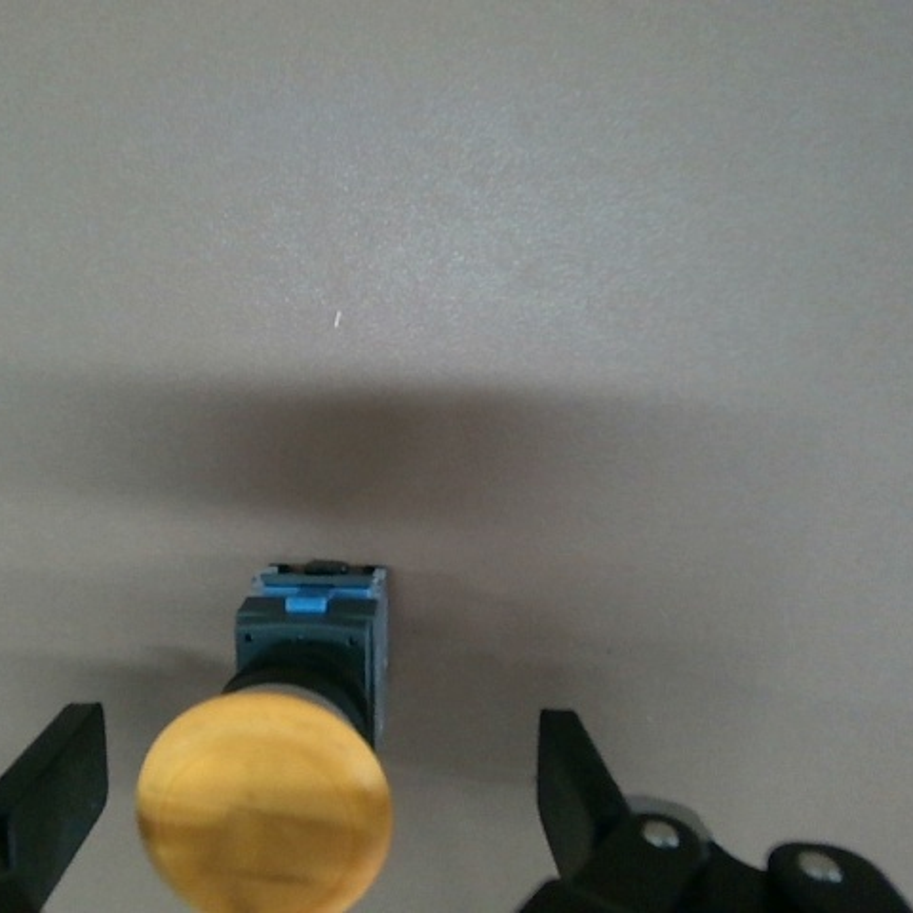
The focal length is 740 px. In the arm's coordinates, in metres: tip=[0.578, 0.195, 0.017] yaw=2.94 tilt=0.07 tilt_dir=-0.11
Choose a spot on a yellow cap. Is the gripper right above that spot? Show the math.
Yellow cap: at (265, 816)
Spot straight below the gripper: (329, 727)
Gap right in the picture ≈ -0.002 m
Gap up in the picture ≈ 0.015 m (measured parallel to the ground, though from here the point appears below the landing spot)
Picture right, in the arm's axes = (cos(yaw), sin(yaw)) = (cos(2.94), sin(2.94)) = (-0.980, 0.200)
Picture up, in the arm's axes = (-sin(yaw), cos(yaw)) = (-0.200, -0.980)
Move = gap right * picture right + gap up * picture up = -0.002 * (-0.980, 0.200) + 0.015 * (-0.200, -0.980) = (-0.001, -0.015) m
Goal = tip + move = (0.578, 0.195) + (-0.001, -0.015) = (0.577, 0.180) m
Length of the move = sqrt((-0.001)^2 + (-0.015)^2) = 0.015 m
Lined up (within 0.02 m)? 0.015 < 0.02, so yes
